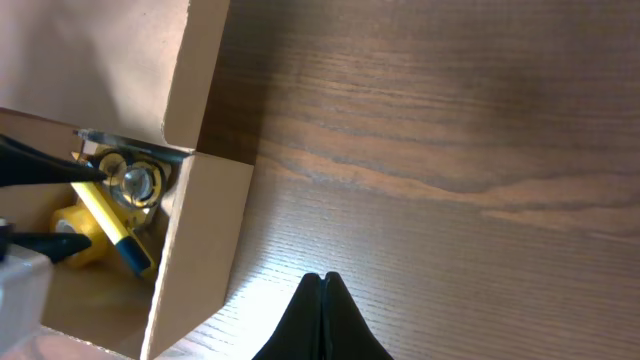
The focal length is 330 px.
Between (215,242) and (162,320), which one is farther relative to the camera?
(215,242)

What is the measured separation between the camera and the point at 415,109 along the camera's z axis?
268mm

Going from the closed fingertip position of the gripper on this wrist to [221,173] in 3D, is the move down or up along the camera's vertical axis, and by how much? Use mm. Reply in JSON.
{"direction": "up", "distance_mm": 38}

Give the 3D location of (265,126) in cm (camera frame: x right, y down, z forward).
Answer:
(-4.7, -4.7, 29.4)

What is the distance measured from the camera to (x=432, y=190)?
0.865 feet

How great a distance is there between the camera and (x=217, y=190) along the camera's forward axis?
23.8cm

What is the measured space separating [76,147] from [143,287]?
0.522 ft

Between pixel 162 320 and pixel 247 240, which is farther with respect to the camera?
pixel 247 240

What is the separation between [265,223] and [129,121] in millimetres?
136

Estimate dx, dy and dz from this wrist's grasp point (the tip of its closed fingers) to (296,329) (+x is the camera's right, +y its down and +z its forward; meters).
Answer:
(-0.004, -0.005, -0.031)

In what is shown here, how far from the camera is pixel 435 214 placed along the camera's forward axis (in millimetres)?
263

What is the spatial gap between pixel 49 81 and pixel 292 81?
0.580ft

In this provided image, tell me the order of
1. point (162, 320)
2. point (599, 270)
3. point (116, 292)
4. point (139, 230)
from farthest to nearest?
point (139, 230) → point (116, 292) → point (599, 270) → point (162, 320)

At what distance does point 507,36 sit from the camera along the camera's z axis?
0.256 meters

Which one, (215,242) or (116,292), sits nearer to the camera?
(215,242)

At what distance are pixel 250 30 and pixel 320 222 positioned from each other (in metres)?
0.188

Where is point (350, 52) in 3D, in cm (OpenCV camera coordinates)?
(2.9, -10.9, 28.1)

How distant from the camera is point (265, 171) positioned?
0.292m

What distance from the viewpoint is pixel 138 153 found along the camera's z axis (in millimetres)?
299

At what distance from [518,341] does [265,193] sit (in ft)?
0.769

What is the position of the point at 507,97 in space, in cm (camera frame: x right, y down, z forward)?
(15.1, -6.4, 25.5)

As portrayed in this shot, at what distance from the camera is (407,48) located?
271mm

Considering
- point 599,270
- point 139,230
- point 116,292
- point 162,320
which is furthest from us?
point 139,230

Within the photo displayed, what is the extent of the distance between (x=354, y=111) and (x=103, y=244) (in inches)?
10.50

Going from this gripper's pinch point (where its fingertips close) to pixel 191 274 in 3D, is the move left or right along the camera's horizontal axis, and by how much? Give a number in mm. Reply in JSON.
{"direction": "left", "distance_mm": 88}

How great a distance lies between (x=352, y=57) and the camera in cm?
28.0

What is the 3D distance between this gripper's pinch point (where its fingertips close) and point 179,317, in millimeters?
170
